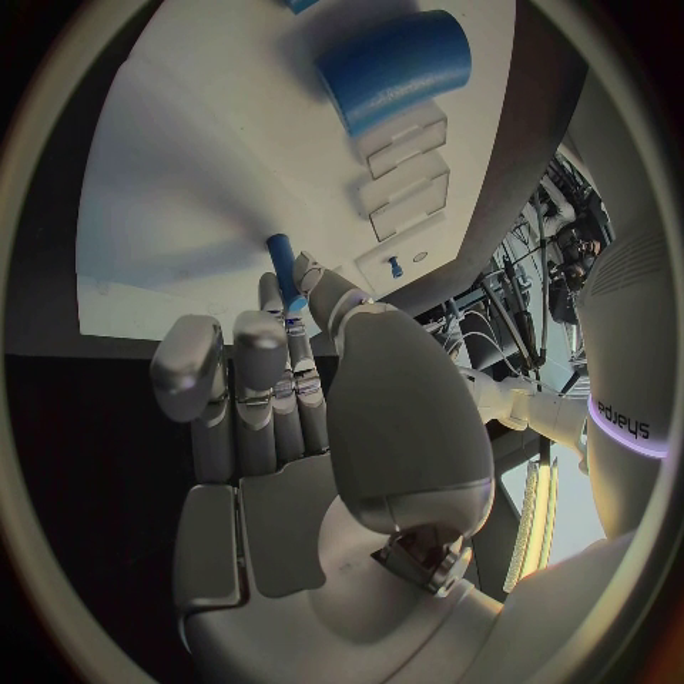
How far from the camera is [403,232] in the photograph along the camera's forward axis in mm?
183

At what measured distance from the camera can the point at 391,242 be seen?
0.195 meters

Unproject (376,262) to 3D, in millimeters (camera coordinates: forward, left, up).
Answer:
(219, -47, 75)

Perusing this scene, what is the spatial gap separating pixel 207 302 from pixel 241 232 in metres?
0.081

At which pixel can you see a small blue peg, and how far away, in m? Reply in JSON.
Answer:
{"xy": [281, 262], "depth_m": 0.124}

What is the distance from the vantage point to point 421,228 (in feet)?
0.597

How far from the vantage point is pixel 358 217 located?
152 mm

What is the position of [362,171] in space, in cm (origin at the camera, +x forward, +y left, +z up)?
(11.2, -1.8, 9.4)

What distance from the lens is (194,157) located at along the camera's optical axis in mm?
63

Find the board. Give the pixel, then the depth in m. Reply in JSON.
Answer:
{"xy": [198, 171], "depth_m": 0.070}

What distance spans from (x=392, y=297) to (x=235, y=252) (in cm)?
32.0

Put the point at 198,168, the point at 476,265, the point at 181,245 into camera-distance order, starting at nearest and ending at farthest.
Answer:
the point at 198,168 → the point at 181,245 → the point at 476,265

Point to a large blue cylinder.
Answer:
[392, 64]

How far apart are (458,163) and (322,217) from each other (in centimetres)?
12.3

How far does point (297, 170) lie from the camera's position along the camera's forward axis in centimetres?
9.7

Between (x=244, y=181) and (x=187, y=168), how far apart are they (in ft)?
0.109

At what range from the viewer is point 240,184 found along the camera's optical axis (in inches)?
3.51

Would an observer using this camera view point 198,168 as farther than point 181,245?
No

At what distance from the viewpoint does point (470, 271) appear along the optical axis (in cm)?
43.8

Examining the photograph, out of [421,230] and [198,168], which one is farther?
[421,230]
